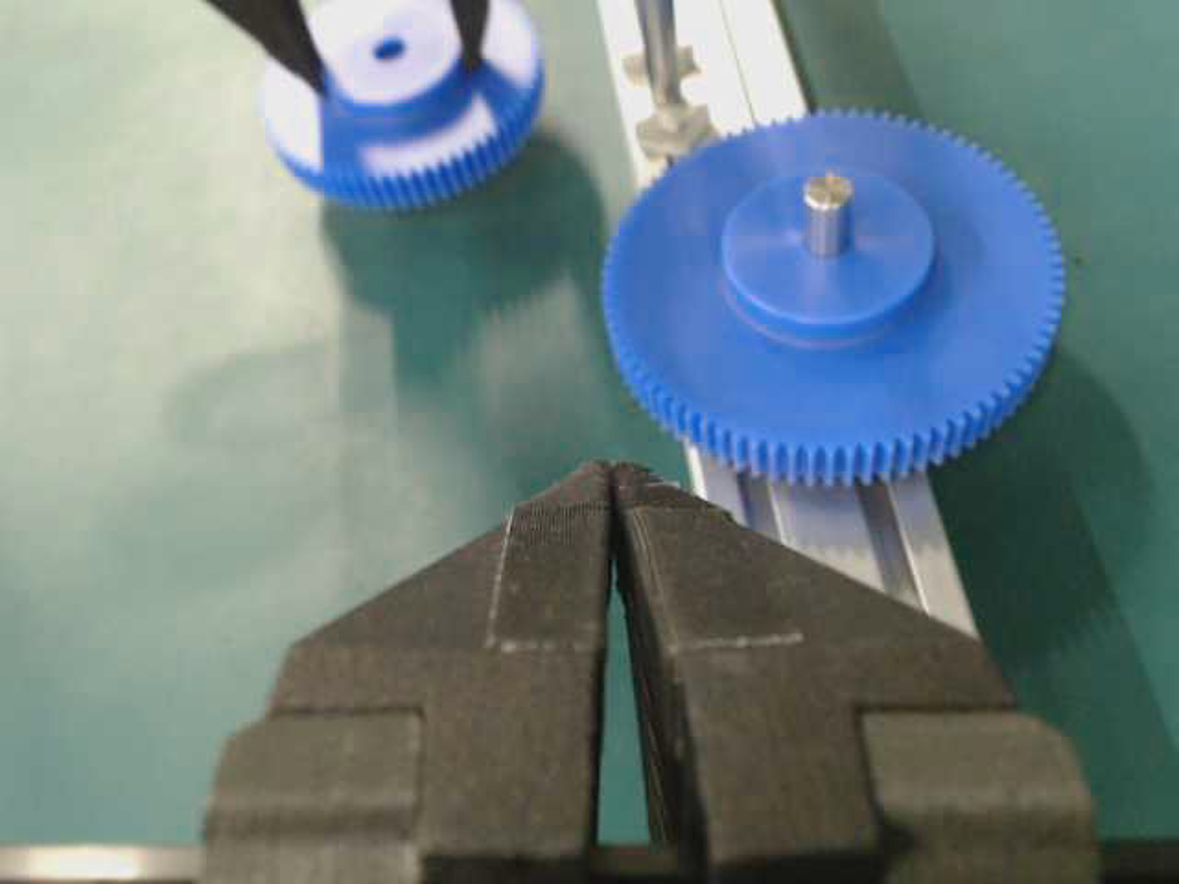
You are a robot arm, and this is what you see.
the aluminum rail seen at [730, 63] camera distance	0.411 m
